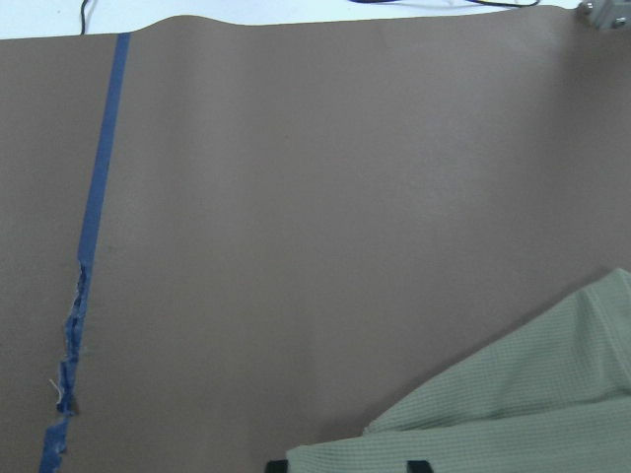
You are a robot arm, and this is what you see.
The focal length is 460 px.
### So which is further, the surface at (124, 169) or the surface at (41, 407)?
The surface at (124, 169)

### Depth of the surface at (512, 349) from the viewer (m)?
0.241 metres

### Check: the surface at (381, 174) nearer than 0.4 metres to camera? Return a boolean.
True

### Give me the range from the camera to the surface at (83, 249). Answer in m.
0.267 metres

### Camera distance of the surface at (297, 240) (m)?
0.271 metres

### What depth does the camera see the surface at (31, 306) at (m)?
0.250 metres

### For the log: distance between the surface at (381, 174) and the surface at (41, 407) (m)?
0.227 metres

